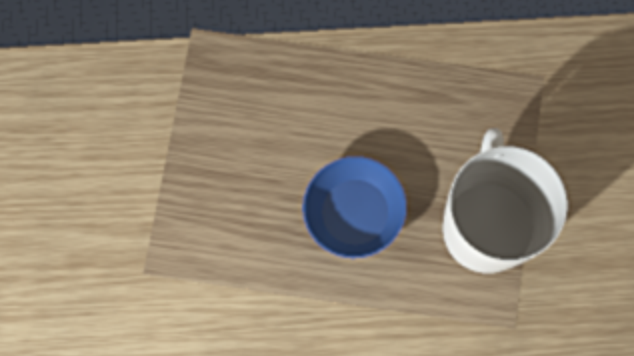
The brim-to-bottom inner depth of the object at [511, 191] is 10 centimetres.
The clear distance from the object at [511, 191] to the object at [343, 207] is 3 centimetres.
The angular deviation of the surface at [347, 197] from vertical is 90°.
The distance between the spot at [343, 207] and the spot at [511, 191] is 15 centimetres.
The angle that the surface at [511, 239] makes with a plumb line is 90°.
